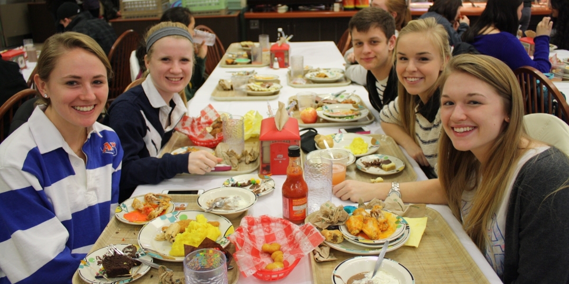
**If you measured straight from the red hot sauce bottle at column 295, row 189 to the woman wearing gray headband at column 157, row 111 with a ruler, what would you get? Measure in m.**
0.8

**If you measured straight from point column 130, row 115 to the white ceramic plate at column 171, row 218 with a ruler, what would you get? Measure in m.**
0.6

**If you measured straight from the plate with scrambled eggs at column 188, row 233 to the red and white checkered paper liner at column 270, row 235 with a ruler, what would you get? Measure in m.**
0.2

**If you measured straight from point column 233, row 195 to point column 479, row 89 with a ruler, what would you get? Measure in m.**
0.8

